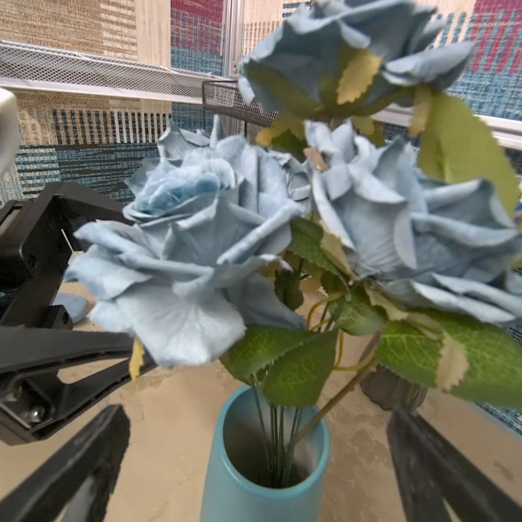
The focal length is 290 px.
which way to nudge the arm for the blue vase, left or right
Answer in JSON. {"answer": "right"}
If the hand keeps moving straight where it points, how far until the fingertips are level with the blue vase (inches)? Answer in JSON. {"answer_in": 1.1}
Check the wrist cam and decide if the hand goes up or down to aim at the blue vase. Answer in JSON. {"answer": "down"}
